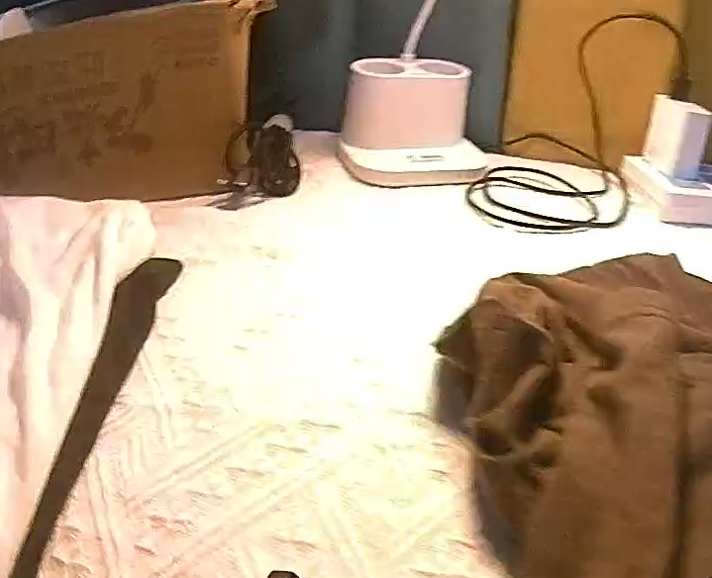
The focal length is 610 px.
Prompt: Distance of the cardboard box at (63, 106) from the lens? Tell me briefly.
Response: Depth: 0.345 m.

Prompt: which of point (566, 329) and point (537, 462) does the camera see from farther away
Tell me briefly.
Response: Point (566, 329), by depth.

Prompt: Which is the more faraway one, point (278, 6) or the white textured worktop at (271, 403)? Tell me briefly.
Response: Point (278, 6) sits farther back.

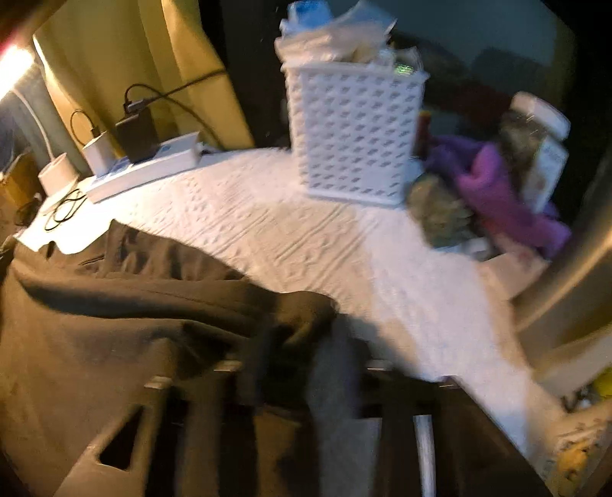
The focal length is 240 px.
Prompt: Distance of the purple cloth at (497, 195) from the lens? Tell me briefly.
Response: Depth: 0.124 m.

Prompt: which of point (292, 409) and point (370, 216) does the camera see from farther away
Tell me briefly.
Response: Point (370, 216), by depth.

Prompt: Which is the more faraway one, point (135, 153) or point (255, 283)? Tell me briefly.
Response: Point (135, 153) sits farther back.

